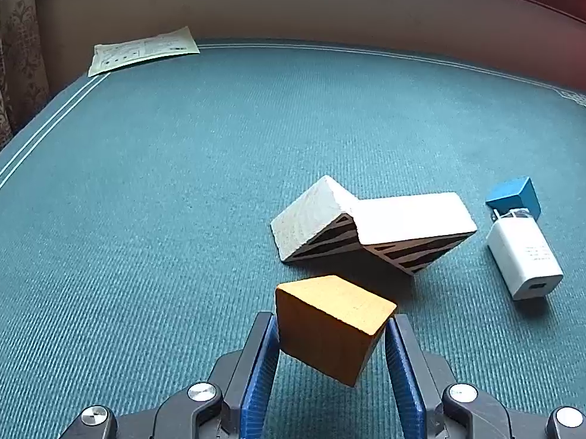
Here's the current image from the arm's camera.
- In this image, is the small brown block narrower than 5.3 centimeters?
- Yep
